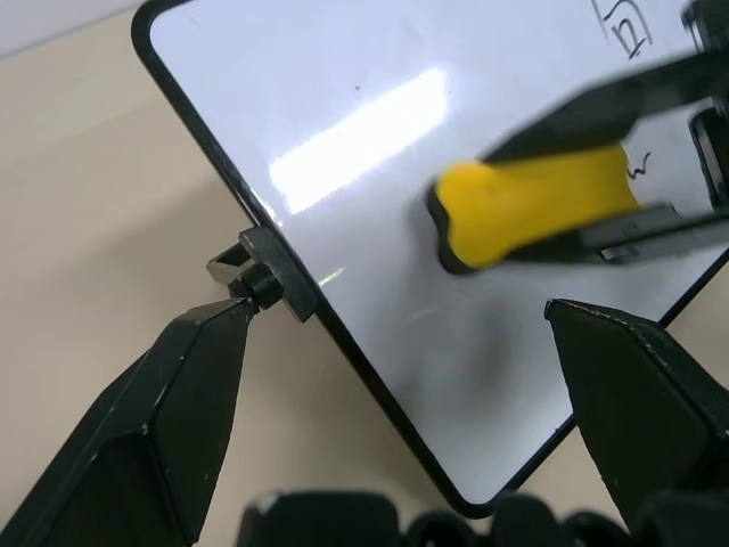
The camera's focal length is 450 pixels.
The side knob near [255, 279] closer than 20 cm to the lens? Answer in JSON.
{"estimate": true}
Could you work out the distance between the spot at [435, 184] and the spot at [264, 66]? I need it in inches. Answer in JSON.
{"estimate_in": 2.3}
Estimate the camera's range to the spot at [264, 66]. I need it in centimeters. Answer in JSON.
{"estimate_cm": 12.1}
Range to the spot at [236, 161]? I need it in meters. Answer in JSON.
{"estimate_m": 0.119}
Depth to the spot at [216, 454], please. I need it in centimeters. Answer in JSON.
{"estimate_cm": 8.0}
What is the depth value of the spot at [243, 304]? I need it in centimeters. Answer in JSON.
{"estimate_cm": 10.0}
